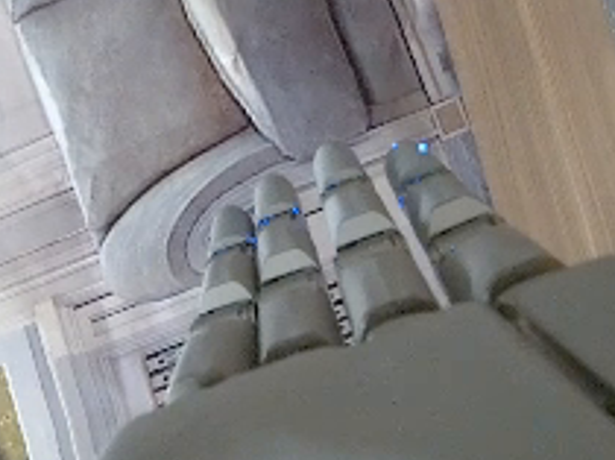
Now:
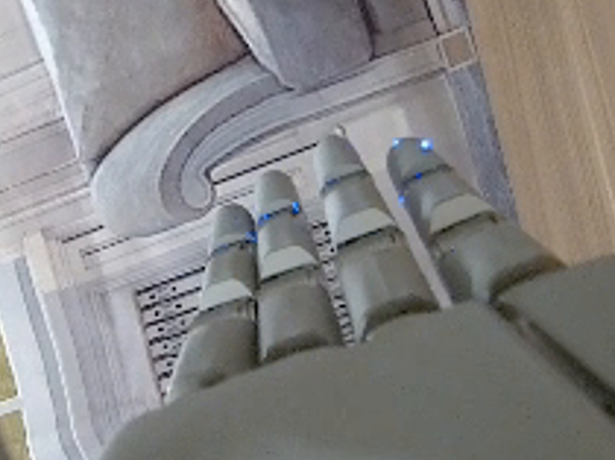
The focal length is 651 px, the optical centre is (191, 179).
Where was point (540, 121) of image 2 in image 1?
[531, 193]
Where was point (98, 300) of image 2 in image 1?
[108, 365]
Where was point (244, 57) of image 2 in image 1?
[246, 128]
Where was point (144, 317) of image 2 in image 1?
[154, 382]
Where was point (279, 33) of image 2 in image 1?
[280, 106]
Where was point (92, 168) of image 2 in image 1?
[101, 236]
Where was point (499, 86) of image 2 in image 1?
[491, 155]
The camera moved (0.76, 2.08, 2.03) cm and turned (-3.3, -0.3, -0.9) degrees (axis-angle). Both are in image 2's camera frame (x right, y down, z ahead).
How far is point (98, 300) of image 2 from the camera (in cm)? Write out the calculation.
Match in image 1: (108, 365)
Lens distortion: small, but non-square pixels can throw off triangulation
Depth ≈ 54.9 cm
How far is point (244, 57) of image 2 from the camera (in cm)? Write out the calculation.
Match in image 1: (246, 128)
Lens distortion: small, but non-square pixels can throw off triangulation
Depth ≈ 53.8 cm
